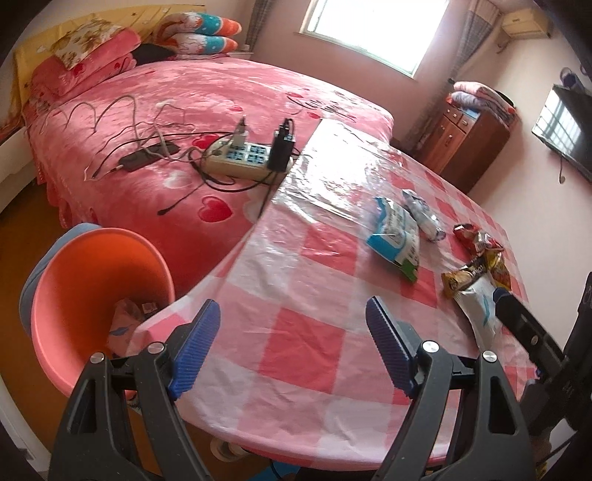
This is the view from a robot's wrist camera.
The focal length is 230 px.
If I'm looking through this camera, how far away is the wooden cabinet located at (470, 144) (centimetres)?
113.9 cm
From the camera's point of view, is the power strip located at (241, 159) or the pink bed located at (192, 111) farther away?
the pink bed
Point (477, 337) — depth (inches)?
7.3 in
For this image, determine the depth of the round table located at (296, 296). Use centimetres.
18.1 cm
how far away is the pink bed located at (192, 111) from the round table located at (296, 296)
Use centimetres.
67.6 cm
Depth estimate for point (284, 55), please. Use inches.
81.3 in
